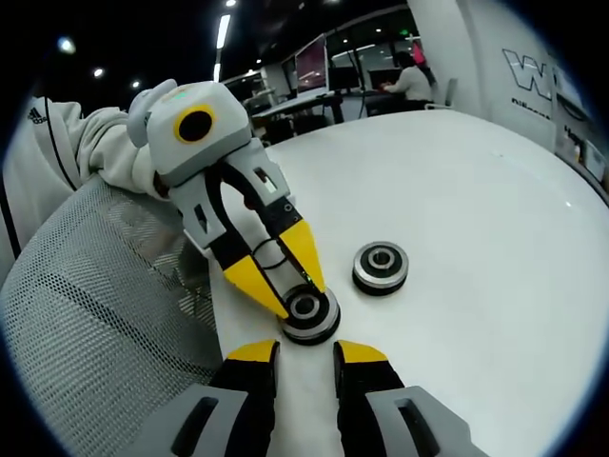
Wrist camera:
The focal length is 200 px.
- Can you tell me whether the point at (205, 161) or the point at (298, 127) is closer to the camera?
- the point at (205, 161)
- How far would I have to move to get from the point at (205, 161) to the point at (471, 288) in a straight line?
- 9 in
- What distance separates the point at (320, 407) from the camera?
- 4 in
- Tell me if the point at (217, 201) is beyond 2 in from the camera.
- yes
